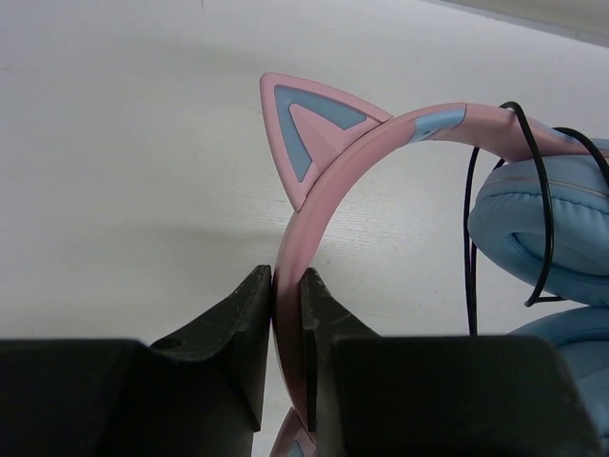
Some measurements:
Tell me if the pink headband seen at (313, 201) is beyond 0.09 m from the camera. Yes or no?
Yes.
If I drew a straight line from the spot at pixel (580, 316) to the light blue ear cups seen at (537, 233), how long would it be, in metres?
0.056 m.
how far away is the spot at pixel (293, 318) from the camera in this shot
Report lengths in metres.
0.130 m.
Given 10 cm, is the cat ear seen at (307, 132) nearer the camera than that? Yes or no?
No.
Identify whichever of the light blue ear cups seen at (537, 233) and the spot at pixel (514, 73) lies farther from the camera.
The spot at pixel (514, 73).
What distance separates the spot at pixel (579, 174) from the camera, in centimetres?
13.7 cm.
